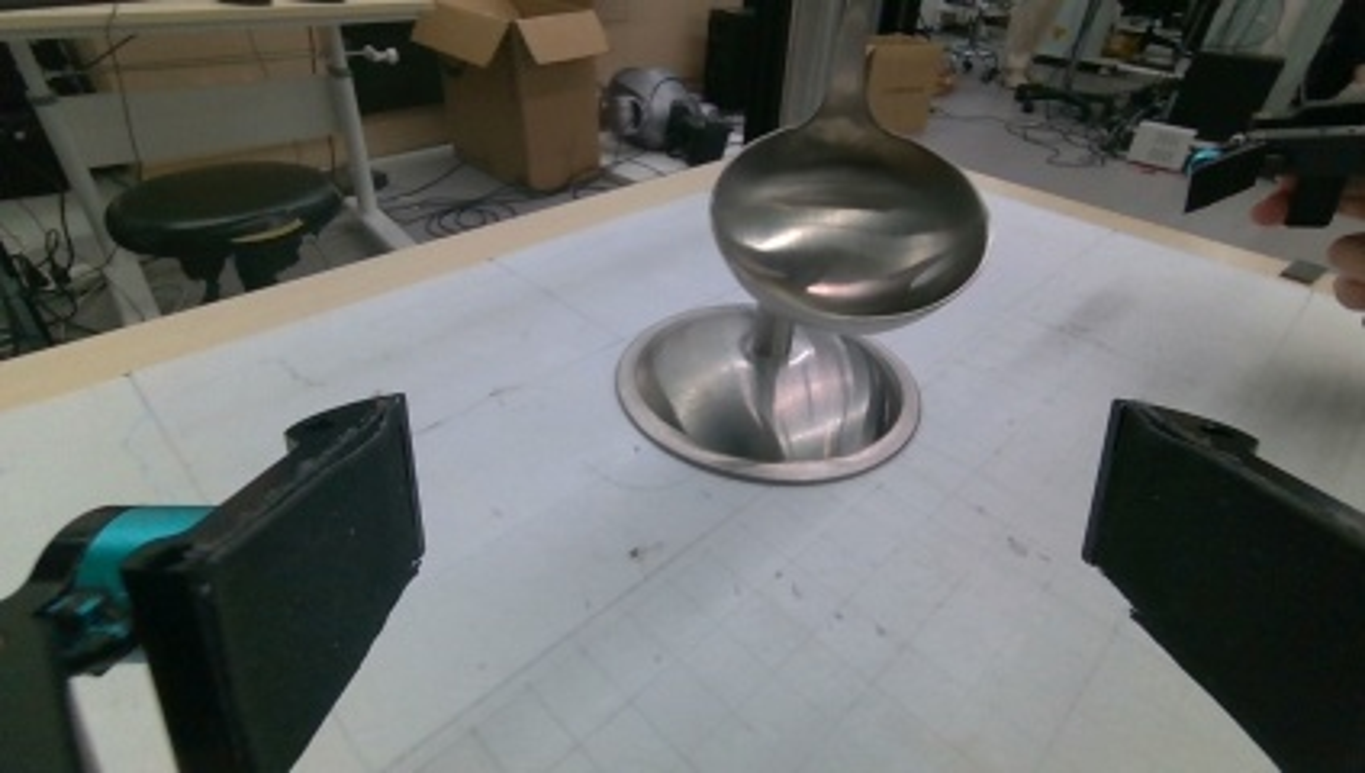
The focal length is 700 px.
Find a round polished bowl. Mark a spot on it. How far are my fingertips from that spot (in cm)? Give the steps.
Where the fingertips would meet: pixel (742, 432), depth: about 11.4 cm
Round polished bowl: pixel (803, 417), depth: about 31.7 cm
Forward = object depth - fingertip depth = 31.7 - 11.4 = 20.3 cm
Right of the fingertips: about 4.5 cm
Down from the fingertips: about 0.6 cm
Total distance = sqrt(forward^2 + right^2 + down^2) = sqrt(20.3^2 + 4.5^2 + 0.6^2) = 20.8 cm
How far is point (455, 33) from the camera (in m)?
2.12
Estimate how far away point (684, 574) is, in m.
0.25
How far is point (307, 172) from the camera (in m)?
1.14
